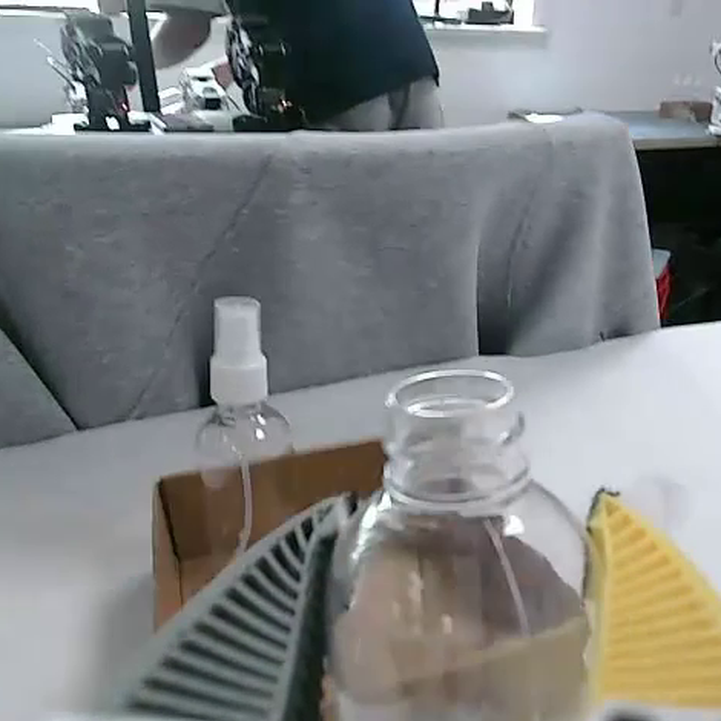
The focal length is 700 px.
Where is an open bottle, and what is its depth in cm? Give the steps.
Pixel: (456, 523)
Endpoints: (348, 553), (585, 553)
Size in pixels = 585 - 348 = 237 px
Physical size ≈ 3.5 cm
Distance = focal length × physical size / size in pixels = 700 × 3.5 / 237 = 10.3 cm
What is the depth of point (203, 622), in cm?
9.0
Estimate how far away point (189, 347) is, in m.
0.472
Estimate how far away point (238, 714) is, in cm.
8.0
